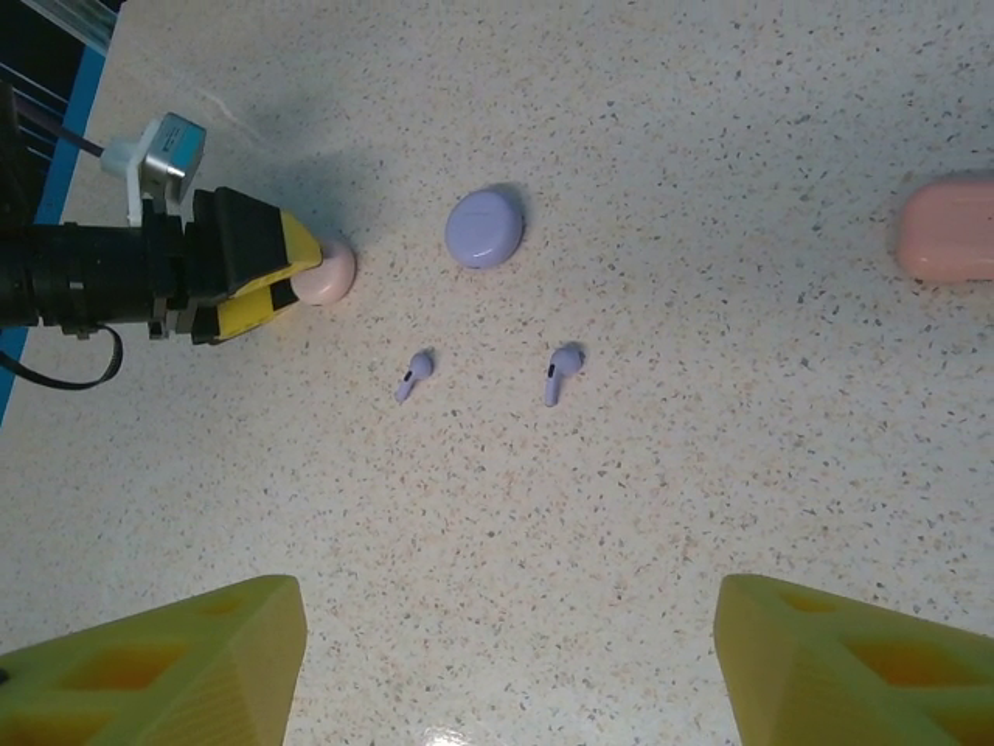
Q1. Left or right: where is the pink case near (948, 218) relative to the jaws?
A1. Right for the pink case near (948, 218).

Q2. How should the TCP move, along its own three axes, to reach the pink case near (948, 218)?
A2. The gripper should go 18.4 cm to the right, 2.2 cm up and 18.7 cm forward.

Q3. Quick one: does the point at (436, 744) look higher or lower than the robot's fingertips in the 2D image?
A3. In the 2D image, the point at (436, 744) appears lower than the robot's fingertips.

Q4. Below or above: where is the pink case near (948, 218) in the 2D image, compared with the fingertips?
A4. The pink case near (948, 218) appears above the fingertips in the 2D image.

